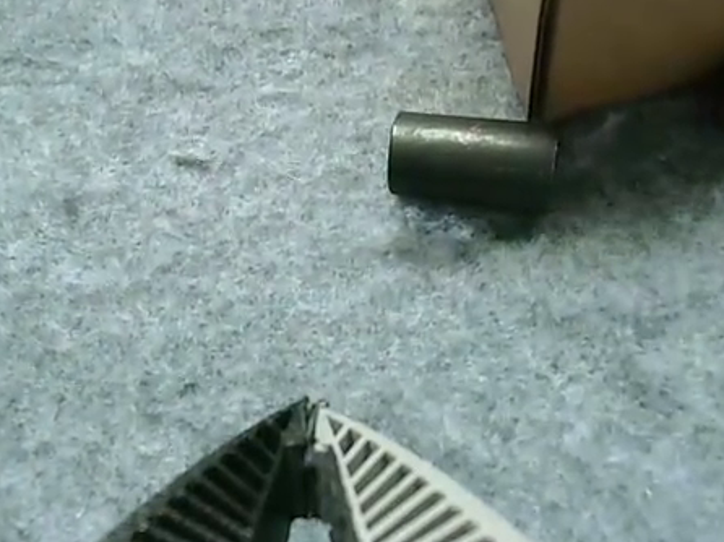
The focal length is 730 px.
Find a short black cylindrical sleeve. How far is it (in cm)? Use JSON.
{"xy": [471, 161], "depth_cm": 14.9}
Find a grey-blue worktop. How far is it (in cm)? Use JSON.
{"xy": [80, 216], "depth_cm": 18.0}
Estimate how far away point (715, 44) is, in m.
0.144
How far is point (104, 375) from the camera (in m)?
0.168
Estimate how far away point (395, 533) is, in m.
0.097
